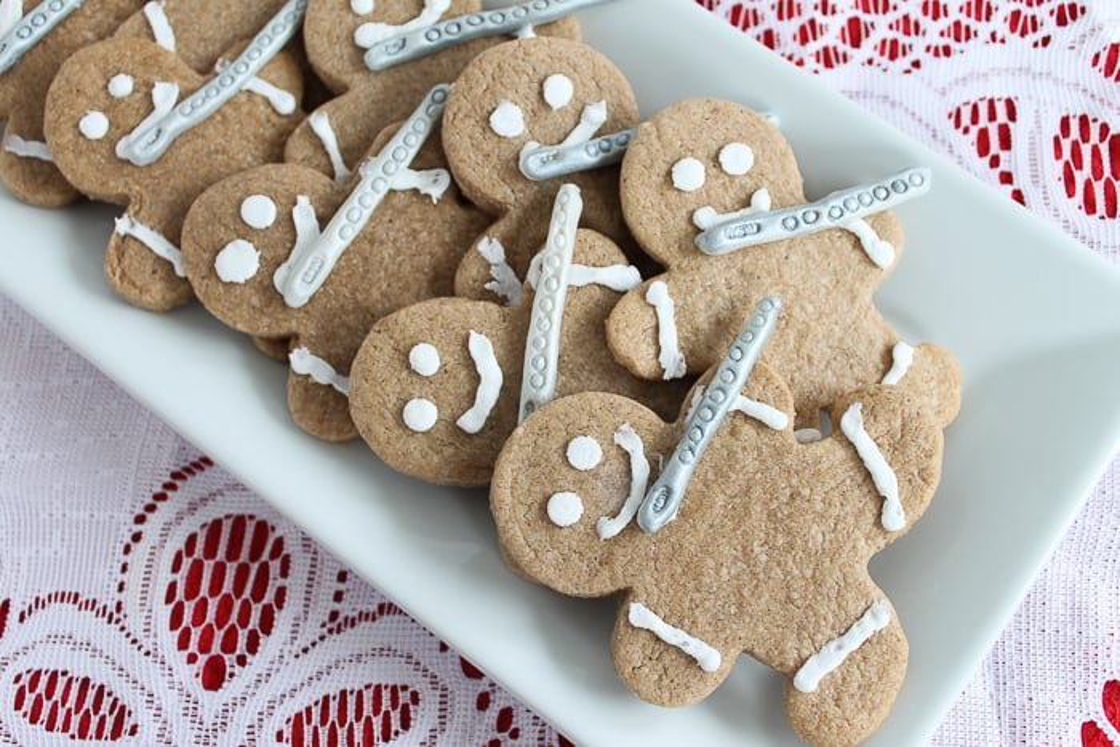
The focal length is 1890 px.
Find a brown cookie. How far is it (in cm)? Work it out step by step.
Position in the image: (730, 285)
Endpoints: (628, 154), (944, 423)
Size in the image = √((944 - 628)² + (423 - 154)²) = 415 px
Actual size ≈ 8.3 cm
Distance from the camera = focal length × actual size / size in the image = 1890 × 8.3 / 415 = 37.8 cm
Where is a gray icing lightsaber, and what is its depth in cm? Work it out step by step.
Position in the image: (815, 213)
Endpoints: (698, 247), (930, 179)
Size in the image = √((930 - 698)² + (247 - 179)²) = 242 px
Actual size ≈ 4.8 cm
Distance from the camera = focal length × actual size / size in the image = 1890 × 4.8 / 242 = 37.5 cm
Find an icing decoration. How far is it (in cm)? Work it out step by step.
Position in the image: (549, 304)
Endpoints: (522, 421), (570, 184)
Size in the image = √((570 - 522)² + (421 - 184)²) = 242 px
Actual size ≈ 4.7 cm
Distance from the camera = focal length × actual size / size in the image = 1890 × 4.7 / 242 = 36.7 cm
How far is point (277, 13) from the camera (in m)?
0.414
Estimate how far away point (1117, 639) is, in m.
0.421
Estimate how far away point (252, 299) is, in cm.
38.9
